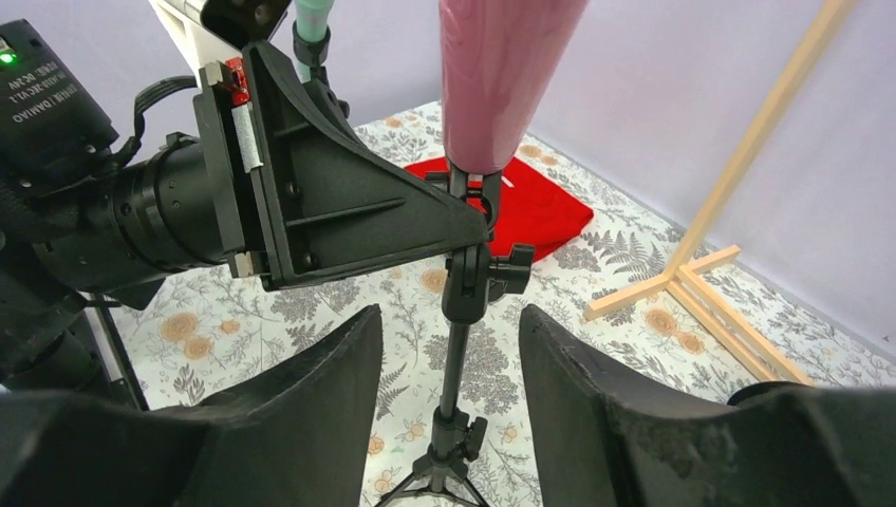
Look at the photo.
Q: What's the depth to the black cylinder @ (147, 237)? In millimetres, please. Reply in plain English.
A: About 203 millimetres from the camera.
Q: What distance along the pointing axis separates the jaws from the tripod stand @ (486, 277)? In millimetres, please. Reply in plain English.
A: Roughly 38 millimetres.
Q: Where does the black cylinder @ (147, 237) sit, left or right, with respect to the gripper? Reply in plain English.
A: Should be left.
Q: What lateral correction lines the TCP up with the tripod stand? In millimetres, please. Reply in plain English.
A: Estimate: 15 millimetres right.
